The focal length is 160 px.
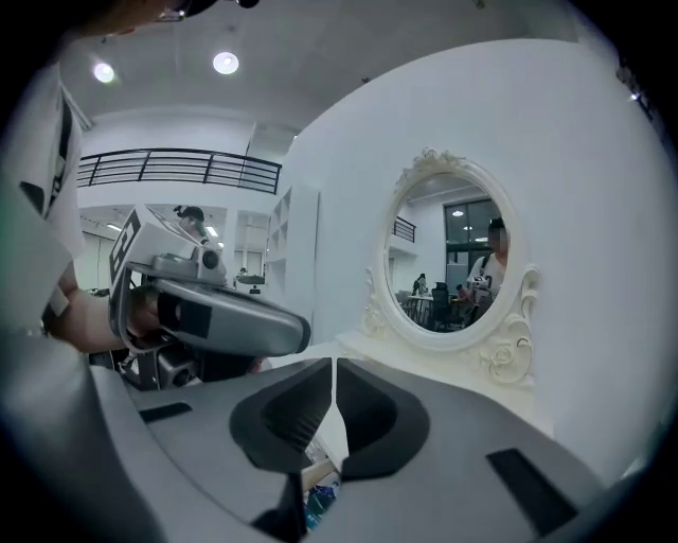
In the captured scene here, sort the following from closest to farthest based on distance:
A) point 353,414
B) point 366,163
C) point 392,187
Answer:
point 353,414, point 392,187, point 366,163

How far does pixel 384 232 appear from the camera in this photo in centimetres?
67.1

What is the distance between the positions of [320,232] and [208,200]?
2.671 meters

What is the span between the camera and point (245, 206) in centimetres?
267.8

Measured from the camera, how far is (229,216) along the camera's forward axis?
2.557m

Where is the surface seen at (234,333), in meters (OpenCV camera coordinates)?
(-0.059, 0.031, 0.082)

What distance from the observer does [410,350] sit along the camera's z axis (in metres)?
0.535

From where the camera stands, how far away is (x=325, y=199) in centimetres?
122.0

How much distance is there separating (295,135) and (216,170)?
7.578ft

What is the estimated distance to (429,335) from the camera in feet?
1.587

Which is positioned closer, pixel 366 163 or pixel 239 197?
pixel 366 163

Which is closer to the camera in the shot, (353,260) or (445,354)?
(445,354)

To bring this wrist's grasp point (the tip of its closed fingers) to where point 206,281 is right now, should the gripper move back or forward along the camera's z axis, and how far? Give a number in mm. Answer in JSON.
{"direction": "forward", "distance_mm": 22}

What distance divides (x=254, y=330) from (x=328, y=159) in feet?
5.085

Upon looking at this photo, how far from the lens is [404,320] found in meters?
0.576

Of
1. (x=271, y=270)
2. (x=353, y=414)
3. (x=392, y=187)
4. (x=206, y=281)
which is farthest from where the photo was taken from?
(x=271, y=270)

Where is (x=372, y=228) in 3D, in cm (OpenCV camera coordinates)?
(18.5, -25.9, 77.8)

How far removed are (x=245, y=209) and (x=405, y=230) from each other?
4.175m

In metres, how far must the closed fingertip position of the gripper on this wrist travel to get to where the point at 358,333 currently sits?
0.700

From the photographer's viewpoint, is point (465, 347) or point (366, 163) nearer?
point (465, 347)

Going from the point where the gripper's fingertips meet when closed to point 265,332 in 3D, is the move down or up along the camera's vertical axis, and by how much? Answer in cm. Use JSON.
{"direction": "up", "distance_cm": 2.1}

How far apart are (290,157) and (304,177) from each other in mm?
1251

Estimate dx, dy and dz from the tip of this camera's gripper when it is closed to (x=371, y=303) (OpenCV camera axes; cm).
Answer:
(16.8, 5.6, 60.5)

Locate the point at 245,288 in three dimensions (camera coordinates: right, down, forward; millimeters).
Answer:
(-1382, 140, 2254)

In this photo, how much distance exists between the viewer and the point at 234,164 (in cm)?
256.3

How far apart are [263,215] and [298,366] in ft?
11.355

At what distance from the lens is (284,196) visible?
4.453 feet
